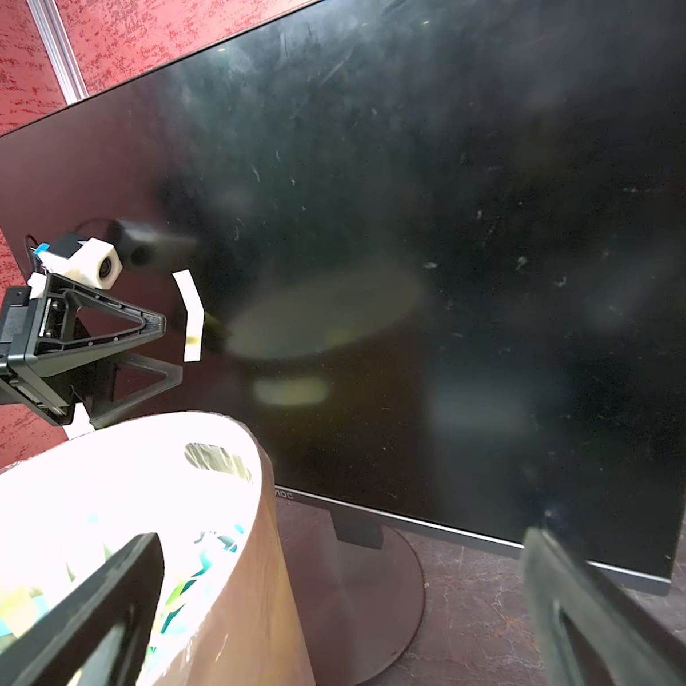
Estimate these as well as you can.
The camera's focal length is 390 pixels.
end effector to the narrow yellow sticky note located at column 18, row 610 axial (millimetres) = 116
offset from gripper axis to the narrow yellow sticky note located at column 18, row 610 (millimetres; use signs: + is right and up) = [-253, -228]
